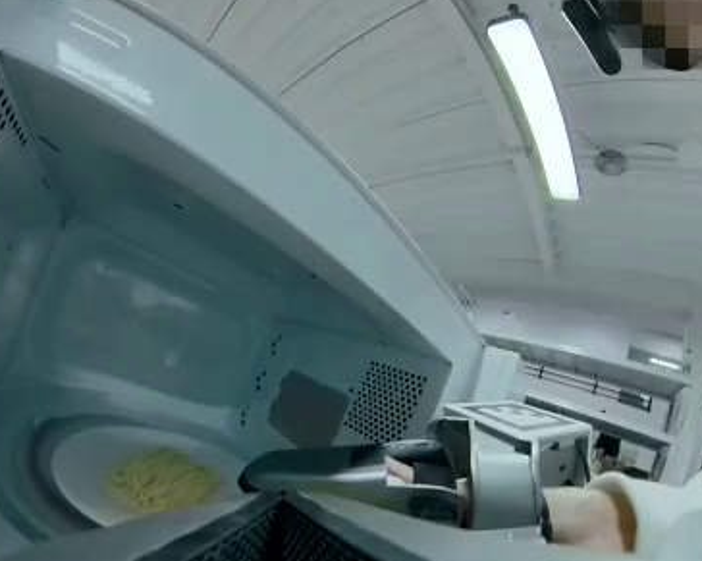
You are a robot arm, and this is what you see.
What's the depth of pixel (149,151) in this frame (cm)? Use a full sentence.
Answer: Measured from the camera, pixel (149,151) is 8.8 centimeters away.
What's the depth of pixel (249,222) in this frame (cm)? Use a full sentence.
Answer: Pixel (249,222) sits 11.9 centimeters from the camera.
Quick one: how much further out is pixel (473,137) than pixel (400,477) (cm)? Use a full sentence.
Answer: Along the optical axis, pixel (473,137) is offset behind pixel (400,477) by 217.0 centimeters.
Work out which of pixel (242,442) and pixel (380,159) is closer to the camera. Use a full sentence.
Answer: In the depth comparison of pixel (242,442) and pixel (380,159), the closer one is pixel (242,442).
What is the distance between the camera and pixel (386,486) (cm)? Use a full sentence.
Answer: The picture puts pixel (386,486) at a depth of 10.8 centimeters.
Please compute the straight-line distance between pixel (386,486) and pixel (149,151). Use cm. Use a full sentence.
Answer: The distance from pixel (386,486) to pixel (149,151) is 16.5 centimeters.
